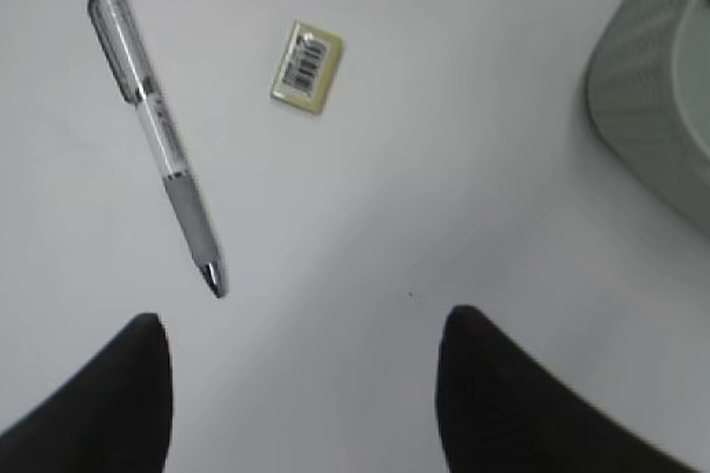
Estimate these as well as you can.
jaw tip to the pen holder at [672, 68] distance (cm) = 16.1
